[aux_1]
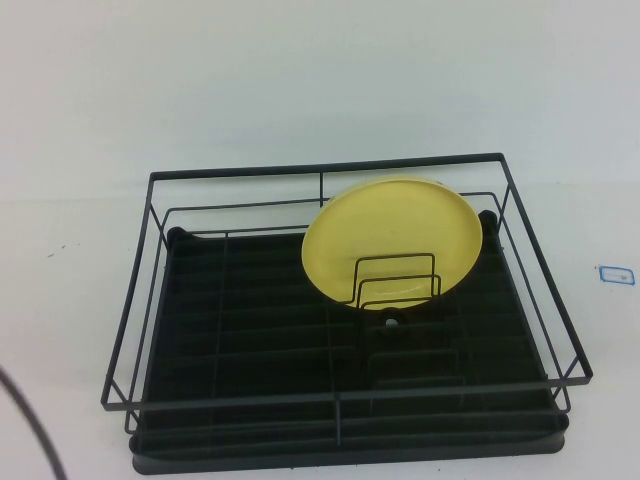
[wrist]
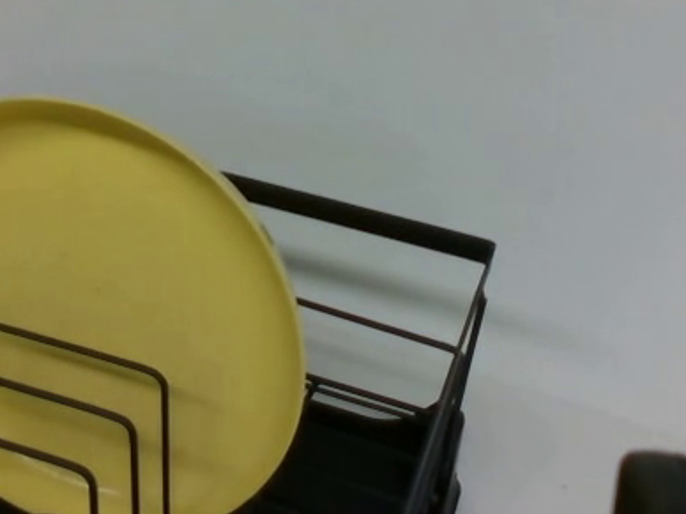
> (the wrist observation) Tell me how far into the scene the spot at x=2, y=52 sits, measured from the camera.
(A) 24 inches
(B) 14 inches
(A) 24 inches
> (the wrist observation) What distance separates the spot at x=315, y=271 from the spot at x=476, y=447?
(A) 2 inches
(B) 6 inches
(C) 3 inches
(B) 6 inches
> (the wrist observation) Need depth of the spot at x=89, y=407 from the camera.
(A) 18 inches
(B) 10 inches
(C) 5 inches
(A) 18 inches
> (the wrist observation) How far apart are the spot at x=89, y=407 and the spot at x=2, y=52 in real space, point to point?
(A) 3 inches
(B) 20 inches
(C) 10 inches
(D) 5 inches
(C) 10 inches
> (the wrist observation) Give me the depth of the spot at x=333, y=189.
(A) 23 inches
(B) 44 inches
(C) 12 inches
(A) 23 inches
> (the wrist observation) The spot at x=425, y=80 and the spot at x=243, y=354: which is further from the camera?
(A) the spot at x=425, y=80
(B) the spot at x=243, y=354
(A) the spot at x=425, y=80
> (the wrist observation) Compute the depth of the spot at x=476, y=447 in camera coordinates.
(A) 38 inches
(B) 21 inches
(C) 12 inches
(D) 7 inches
(B) 21 inches
